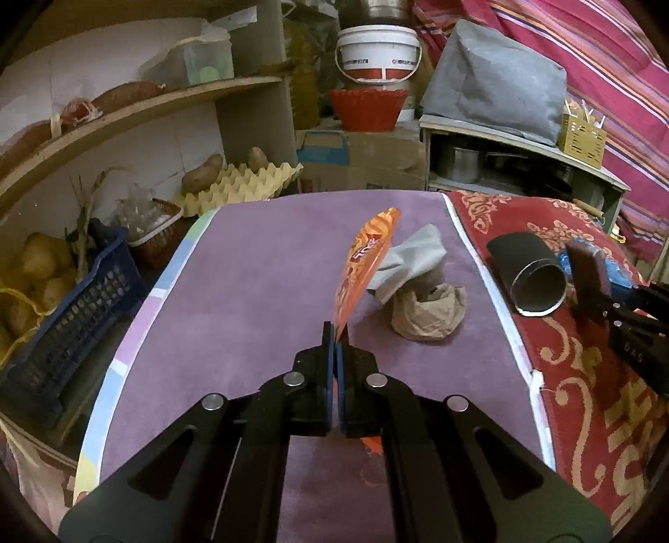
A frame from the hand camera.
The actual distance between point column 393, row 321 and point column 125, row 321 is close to 39 centimetres.
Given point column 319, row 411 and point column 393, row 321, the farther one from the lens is point column 393, row 321.
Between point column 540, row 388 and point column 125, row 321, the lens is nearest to point column 540, row 388.
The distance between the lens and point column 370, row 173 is 64 centimetres.
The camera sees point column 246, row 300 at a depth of 23 centimetres.
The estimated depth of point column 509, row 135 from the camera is 56 centimetres.
